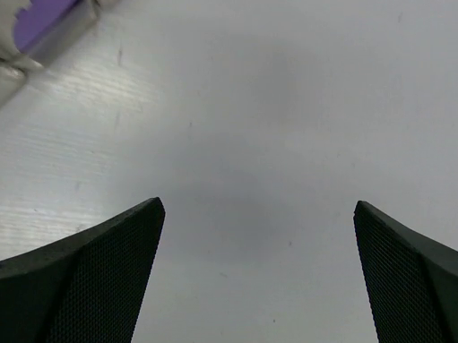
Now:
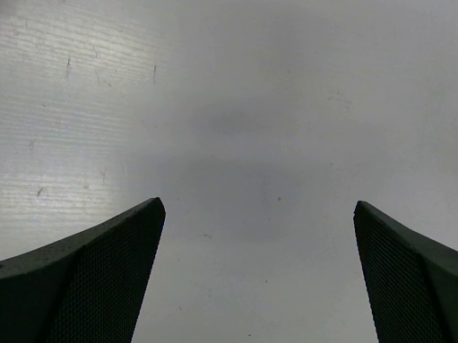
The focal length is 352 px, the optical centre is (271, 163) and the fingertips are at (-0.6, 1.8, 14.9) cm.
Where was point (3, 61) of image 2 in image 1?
[63, 113]
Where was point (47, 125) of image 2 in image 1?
[93, 170]
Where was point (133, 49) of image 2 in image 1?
[173, 107]
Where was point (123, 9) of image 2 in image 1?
[168, 74]
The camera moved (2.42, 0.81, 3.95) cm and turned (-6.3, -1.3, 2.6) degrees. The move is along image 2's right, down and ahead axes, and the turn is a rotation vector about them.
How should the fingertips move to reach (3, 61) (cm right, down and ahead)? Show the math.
Match in image 1: (63, 113)
Lens distortion: small
Without the rotation = (63, 113) rotated by (6.3, 1.3, -2.6) degrees = (67, 83)
Parallax in x = 67 - 3 = 64 px
Pixels from centre = 67 - 271 = -204 px
Depth = (focal length * move right - pixels from centre * move ahead) / parallax = (352 * 2.42 - (-204) * 3.95) / 64 = (851.84 - (-805.8)) / 64 = 1657.64 / 64 = 25.9 cm
Right of the camera ~ -20.0 cm
Down from the camera ~ -7.6 cm
From the fingertips = (right, down, depth) - fingertips = (-20.0, -7.6, 25.9) - (-0.6, 1.8, 14.9) = (-19.4, -9.4, 11.0) cm
Is that point where the fingertips would close? no
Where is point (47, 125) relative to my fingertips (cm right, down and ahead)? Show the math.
Match in image 1: (93, 170)
Lens distortion: small
Without the rotation = (93, 170) rotated by (6.3, 1.3, -2.6) degrees = (102, 139)
Parallax in x = 102 - 47 = 55 px
Pixels from centre = 102 - 271 = -169 px
Depth = (focal length * move right - pixels from centre * move ahead) / parallax = (352 * 2.42 - (-169) * 3.95) / 55 = (851.84 - (-667.55)) / 55 = 1519.39 / 55 = 27.6 cm
Right of the camera ~ -17.8 cm
Down from the camera ~ -3.0 cm
From the fingertips = (right, down, depth) - fingertips = (-17.8, -3.0, 27.6) - (-0.6, 1.8, 14.9) = (-17.2, -4.8, 12.7) cm
Is that point where the fingertips would close? no
